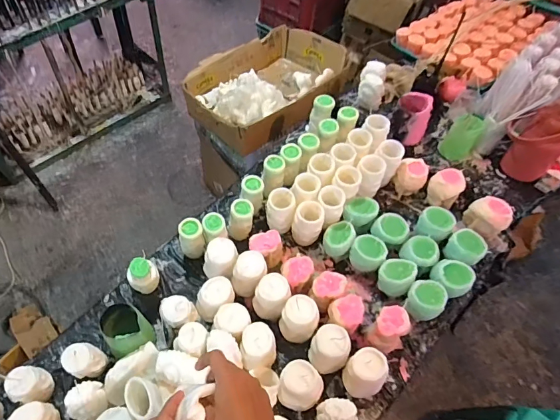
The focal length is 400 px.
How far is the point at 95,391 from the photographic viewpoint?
63.3cm

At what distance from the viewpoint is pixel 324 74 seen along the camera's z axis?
1335 mm

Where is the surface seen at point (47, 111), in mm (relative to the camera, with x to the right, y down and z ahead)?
(-1140, -479, 1850)

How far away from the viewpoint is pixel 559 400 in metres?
1.461

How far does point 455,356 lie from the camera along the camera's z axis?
58.73 inches

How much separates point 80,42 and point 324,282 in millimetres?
2267

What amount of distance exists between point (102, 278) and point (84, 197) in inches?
17.15

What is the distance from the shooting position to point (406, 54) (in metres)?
1.311

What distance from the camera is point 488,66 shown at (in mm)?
1229

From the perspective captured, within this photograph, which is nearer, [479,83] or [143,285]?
[143,285]

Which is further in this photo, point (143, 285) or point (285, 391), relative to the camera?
point (143, 285)

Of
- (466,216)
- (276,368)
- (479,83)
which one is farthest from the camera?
(479,83)

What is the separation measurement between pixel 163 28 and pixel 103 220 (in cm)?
140.9

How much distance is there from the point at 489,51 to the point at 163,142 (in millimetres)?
1366

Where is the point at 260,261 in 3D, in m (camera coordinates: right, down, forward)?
(-0.042, 0.105, 0.793)

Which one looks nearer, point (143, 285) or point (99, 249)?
point (143, 285)

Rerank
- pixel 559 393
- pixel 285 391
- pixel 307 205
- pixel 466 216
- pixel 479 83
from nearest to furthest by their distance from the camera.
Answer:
pixel 285 391
pixel 307 205
pixel 466 216
pixel 479 83
pixel 559 393

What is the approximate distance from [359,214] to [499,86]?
1.506 feet

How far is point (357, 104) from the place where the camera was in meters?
1.176

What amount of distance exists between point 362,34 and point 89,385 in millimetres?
1902

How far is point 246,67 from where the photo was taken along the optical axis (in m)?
1.418

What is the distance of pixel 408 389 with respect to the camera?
139.8cm

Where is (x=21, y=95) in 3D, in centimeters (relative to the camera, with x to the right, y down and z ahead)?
(-130.4, -57.8, 189.4)
